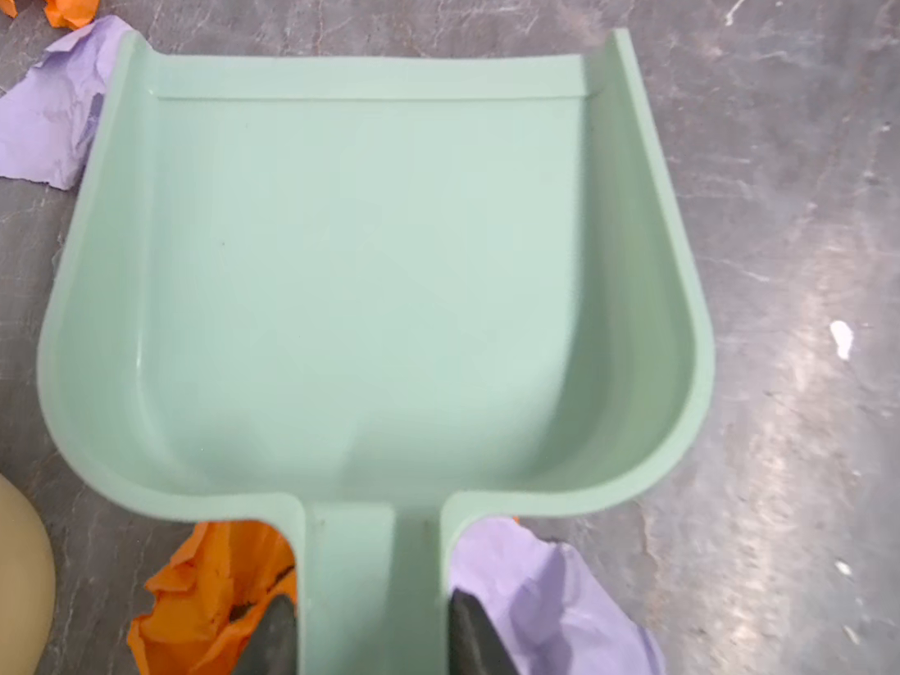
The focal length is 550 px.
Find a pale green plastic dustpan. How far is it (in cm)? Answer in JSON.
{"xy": [379, 282], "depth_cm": 13.5}
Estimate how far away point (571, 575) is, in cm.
16.3
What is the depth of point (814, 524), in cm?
16.5
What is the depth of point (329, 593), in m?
0.08
